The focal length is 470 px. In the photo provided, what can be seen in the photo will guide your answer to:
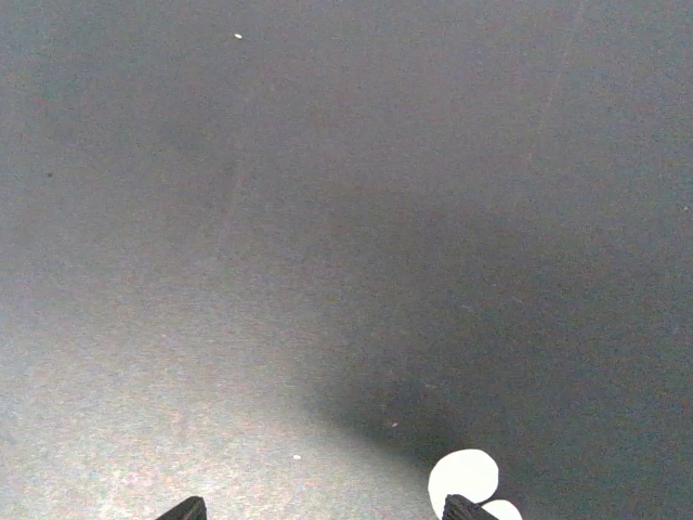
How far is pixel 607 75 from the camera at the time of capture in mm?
174

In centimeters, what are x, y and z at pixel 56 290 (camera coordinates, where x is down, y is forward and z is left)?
(1.2, 17.7, 11.5)

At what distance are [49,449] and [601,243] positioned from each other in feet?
0.685

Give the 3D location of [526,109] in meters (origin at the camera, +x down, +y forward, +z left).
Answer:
(-0.054, 0.174, -0.065)

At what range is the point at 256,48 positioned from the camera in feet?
0.626

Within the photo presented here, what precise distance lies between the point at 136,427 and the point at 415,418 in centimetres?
9.9

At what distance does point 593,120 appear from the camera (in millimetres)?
171

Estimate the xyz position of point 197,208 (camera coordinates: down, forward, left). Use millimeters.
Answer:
(-20, 178, 58)

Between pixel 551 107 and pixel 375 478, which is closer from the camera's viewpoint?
pixel 375 478

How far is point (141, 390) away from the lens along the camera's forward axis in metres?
0.166

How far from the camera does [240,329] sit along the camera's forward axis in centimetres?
16.7

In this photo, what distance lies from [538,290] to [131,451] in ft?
0.499

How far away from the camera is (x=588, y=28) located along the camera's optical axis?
0.179 m

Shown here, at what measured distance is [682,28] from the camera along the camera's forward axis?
0.175m

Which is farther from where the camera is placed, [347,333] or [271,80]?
[271,80]

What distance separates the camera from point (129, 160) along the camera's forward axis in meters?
0.186

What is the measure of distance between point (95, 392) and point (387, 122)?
0.487ft

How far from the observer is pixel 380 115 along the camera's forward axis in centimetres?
17.9

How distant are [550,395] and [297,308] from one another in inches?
3.44

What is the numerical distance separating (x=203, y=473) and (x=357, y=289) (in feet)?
0.273
